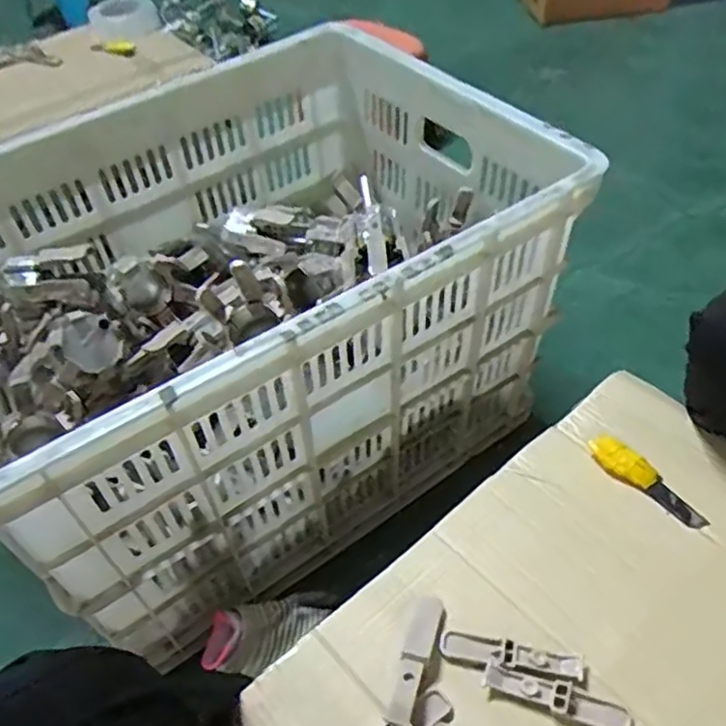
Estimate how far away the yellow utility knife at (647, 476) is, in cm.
55.1
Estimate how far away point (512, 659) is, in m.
0.46
